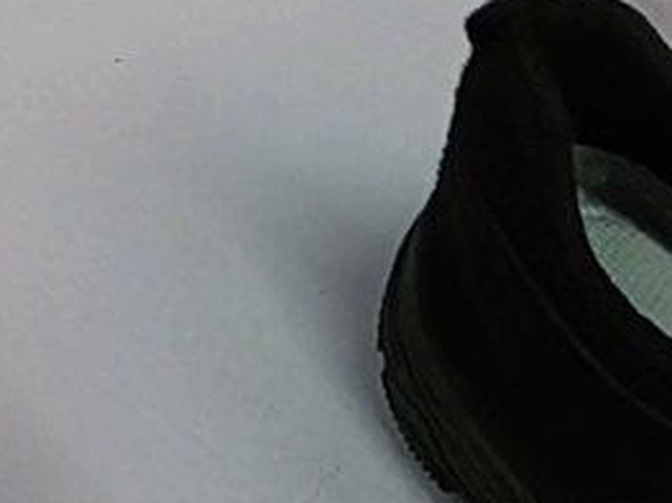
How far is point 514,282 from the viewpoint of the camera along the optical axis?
144 mm

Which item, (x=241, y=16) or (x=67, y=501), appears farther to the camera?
(x=241, y=16)

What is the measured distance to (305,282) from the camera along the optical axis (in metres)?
0.254

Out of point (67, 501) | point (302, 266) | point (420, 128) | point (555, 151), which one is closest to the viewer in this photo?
point (555, 151)

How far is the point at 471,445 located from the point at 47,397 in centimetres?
13.5

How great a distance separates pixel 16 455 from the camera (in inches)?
9.35

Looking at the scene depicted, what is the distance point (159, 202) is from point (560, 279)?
17.2cm

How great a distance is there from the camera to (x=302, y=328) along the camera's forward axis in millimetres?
246

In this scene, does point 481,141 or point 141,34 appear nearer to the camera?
point 481,141

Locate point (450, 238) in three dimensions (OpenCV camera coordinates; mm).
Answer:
(21, -2, 161)

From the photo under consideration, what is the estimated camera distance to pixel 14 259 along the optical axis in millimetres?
278

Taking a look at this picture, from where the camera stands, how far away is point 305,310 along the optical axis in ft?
0.816

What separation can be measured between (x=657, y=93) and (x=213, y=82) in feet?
0.624

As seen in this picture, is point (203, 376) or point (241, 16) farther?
point (241, 16)

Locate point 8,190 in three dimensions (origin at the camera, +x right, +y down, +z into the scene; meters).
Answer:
(-0.116, -0.023, 0.296)

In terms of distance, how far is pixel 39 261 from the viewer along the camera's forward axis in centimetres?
27.5

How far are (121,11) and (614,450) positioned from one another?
0.278m

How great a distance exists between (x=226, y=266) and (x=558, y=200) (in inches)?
5.62

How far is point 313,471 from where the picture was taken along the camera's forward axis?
0.221 m

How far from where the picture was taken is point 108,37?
1.095 ft

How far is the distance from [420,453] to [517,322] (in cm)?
7.3

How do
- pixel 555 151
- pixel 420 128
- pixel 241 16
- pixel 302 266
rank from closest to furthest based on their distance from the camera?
pixel 555 151, pixel 302 266, pixel 420 128, pixel 241 16

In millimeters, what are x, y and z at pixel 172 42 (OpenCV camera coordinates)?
(-63, -80, 324)
